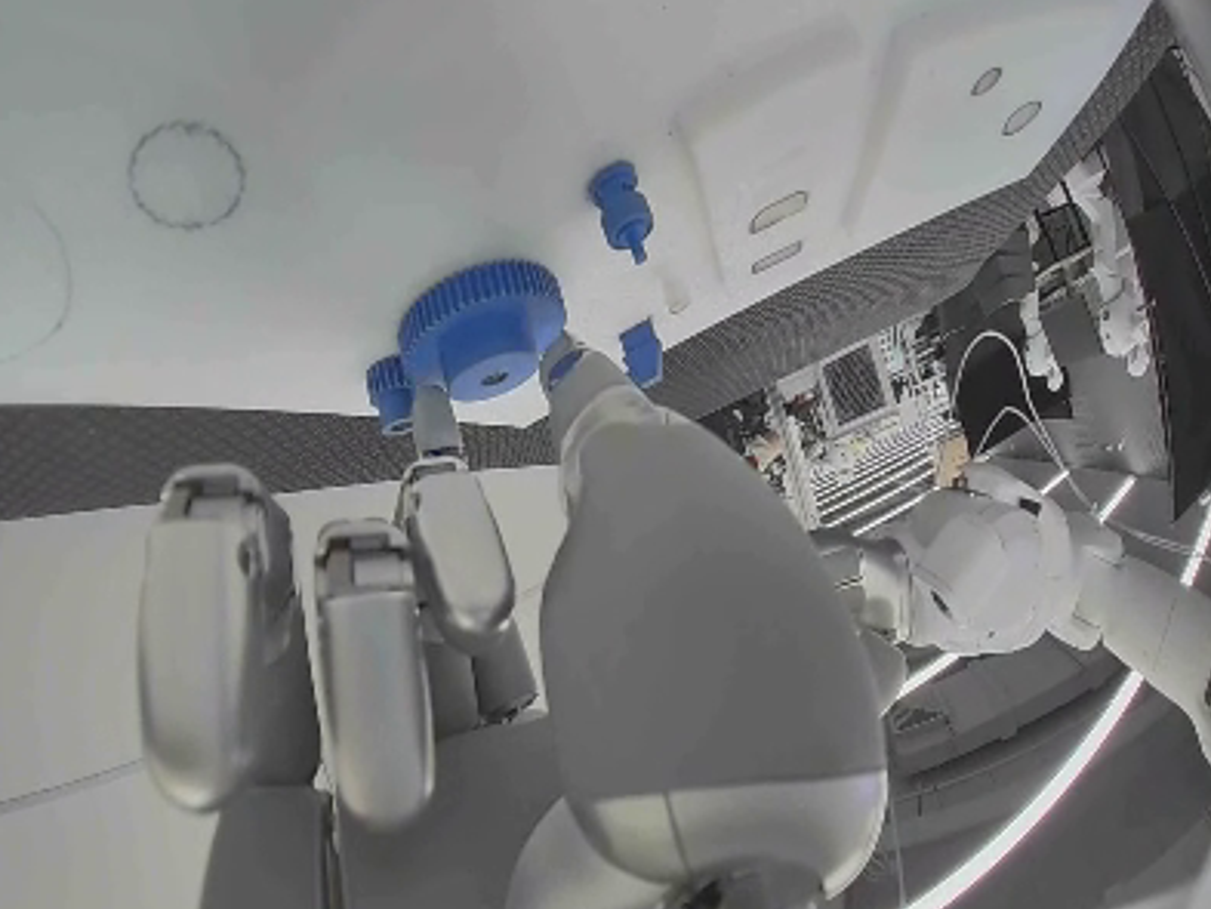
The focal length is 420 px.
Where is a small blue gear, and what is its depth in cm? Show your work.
Pixel: (479, 334)
Endpoints: (402, 359), (563, 305)
Size in pixels = sqrt((563 - 402)**2 + (359 - 305)**2) = 170 px
True size ~ 5.8 cm
Distance = focal length * true size / size in pixels = 420 * 5.8 / 170 = 14.3 cm
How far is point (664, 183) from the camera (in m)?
0.116
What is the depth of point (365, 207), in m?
0.089
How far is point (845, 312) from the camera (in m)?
0.348
